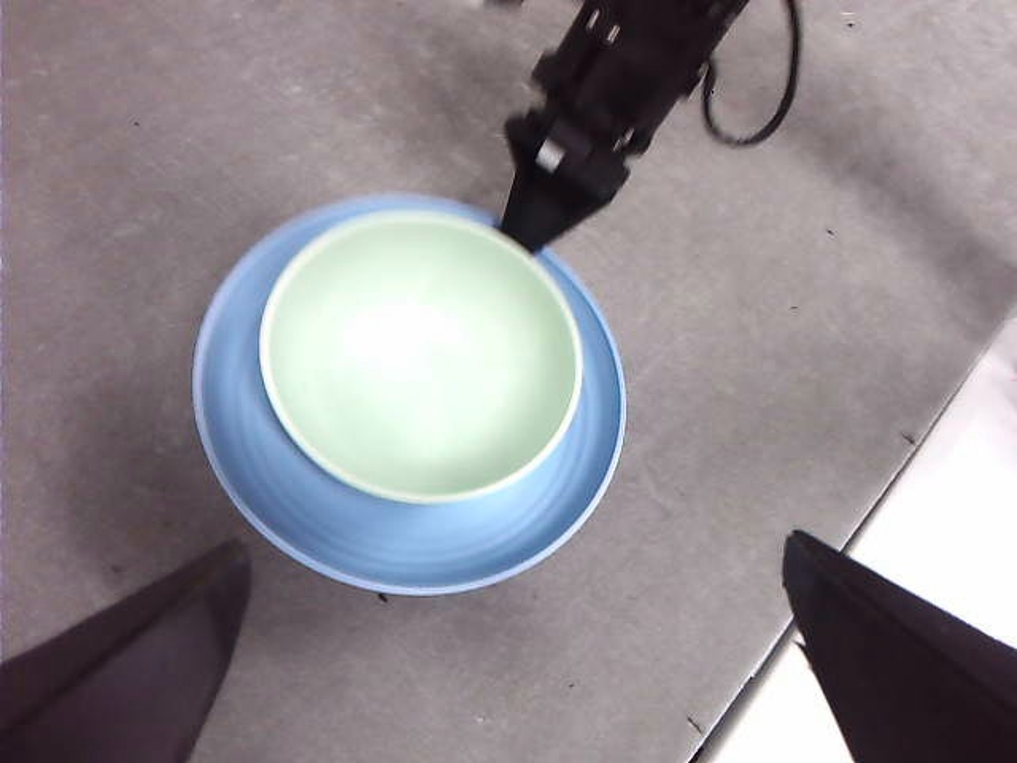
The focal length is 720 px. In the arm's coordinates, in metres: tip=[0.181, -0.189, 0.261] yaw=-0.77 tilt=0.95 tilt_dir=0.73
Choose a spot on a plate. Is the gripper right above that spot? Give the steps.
Plate: pixel (479, 549)
Spot straight below the gripper: (472, 748)
Gap right in the picture ≈ -0.001 m
Gap up in the picture ≈ 0.073 m
Picture right, in the arm's axes = (cos(yaw), sin(yaw)) = (cos(-0.77), sin(-0.77)) = (0.718, -0.696)
Picture up, in the arm's axes = (-sin(yaw), cos(yaw)) = (0.696, 0.718)
Move = gap right · picture right + gap up · picture up = -0.001 · (0.718, -0.696) + 0.073 · (0.696, 0.718) = (0.050, 0.053) m
Target = tip + move = (0.181, -0.189) + (0.050, 0.053) = (0.231, -0.136) m
Length of the move = √(0.050² + 0.053²) = 0.073 m
Lined up (within 0.02 m)? 0.073 ≥ 0.02, so no
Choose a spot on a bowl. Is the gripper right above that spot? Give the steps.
Bowl: pixel (421, 355)
Spot straight below the gripper: (472, 748)
Gap right in the picture ≈ -0.033 m
Gap up in the picture ≈ 0.166 m
Picture right, in the arm's axes = (cos(yaw), sin(yaw)) = (cos(-0.77), sin(-0.77)) = (0.718, -0.696)
Picture up, in the arm's axes = (-sin(yaw), cos(yaw)) = (0.696, 0.718)
Move = gap right · picture right + gap up · picture up = -0.033 · (0.718, -0.696) + 0.166 · (0.696, 0.718) = (0.092, 0.142) m
Target = tip + move = (0.181, -0.189) + (0.092, 0.142) = (0.273, -0.047) m
Length of the move = √(0.092² + 0.142²) = 0.169 m
Lined up (within 0.02 m)? 0.169 ≥ 0.02, so no
